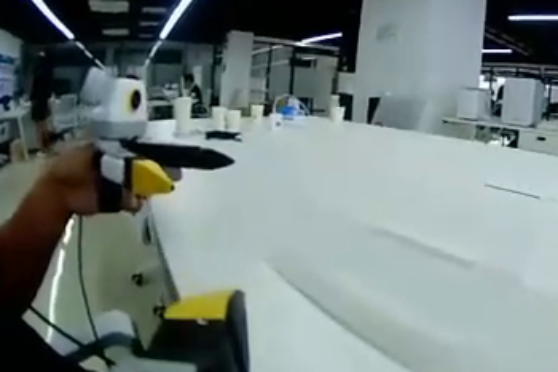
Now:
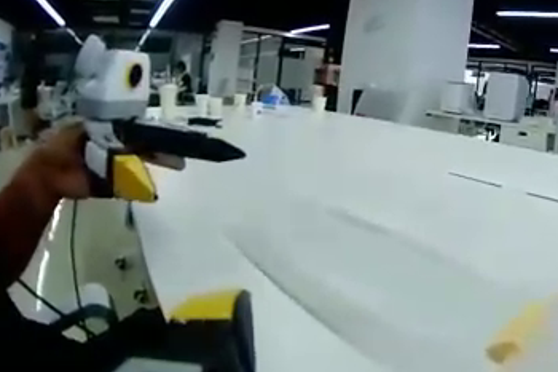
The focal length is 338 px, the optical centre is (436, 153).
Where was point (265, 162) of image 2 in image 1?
[285, 174]
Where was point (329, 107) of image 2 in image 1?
[346, 117]
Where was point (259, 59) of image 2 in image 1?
[270, 69]
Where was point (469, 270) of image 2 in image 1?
[526, 288]
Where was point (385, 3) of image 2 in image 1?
[397, 11]
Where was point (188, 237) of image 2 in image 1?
[221, 263]
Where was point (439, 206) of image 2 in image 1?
[480, 220]
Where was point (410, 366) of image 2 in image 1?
out of view
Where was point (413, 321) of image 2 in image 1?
[483, 348]
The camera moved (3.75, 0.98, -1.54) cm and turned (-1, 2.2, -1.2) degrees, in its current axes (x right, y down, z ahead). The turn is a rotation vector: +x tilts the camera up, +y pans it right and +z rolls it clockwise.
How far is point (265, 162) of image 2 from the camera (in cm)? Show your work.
Same point in image 1: (285, 174)
Lens distortion: too large to triangulate
Depth by eye ≈ 59.9 cm
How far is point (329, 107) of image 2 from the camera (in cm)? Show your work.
Same point in image 1: (346, 117)
Lens distortion: small
Without the rotation = (346, 117) rotated by (1, -2.2, 1.2) degrees = (333, 109)
Disparity in x = 333 - 329 = 4 px, too small to triangulate
Depth by eye ≈ 406.5 cm
